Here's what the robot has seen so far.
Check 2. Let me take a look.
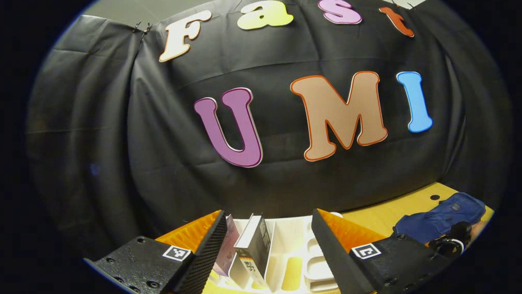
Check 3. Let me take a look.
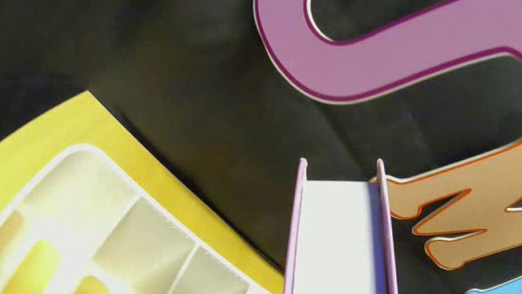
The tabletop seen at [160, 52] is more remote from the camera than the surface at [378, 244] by 298 mm.
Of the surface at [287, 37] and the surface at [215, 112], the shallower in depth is the surface at [287, 37].
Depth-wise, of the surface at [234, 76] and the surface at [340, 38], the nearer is the surface at [340, 38].
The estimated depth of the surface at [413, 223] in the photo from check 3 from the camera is 424 mm.
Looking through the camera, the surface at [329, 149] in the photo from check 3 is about 425 mm away.
